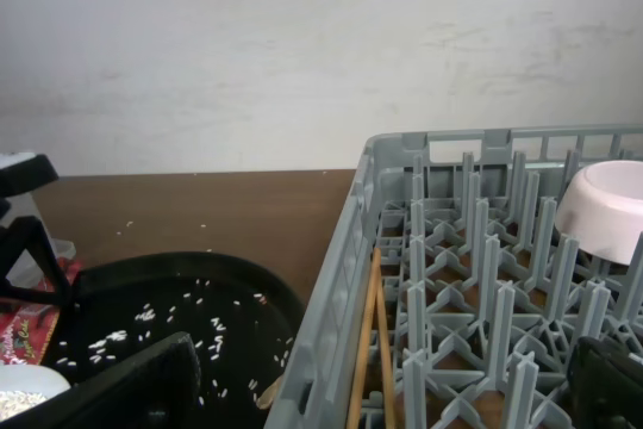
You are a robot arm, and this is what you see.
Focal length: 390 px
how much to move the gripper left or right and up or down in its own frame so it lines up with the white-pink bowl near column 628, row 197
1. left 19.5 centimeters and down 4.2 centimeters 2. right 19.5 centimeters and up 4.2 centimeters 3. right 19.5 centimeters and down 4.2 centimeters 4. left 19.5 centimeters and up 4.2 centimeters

3.

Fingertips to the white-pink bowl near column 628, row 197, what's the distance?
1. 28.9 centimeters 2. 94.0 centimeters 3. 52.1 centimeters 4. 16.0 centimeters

1.

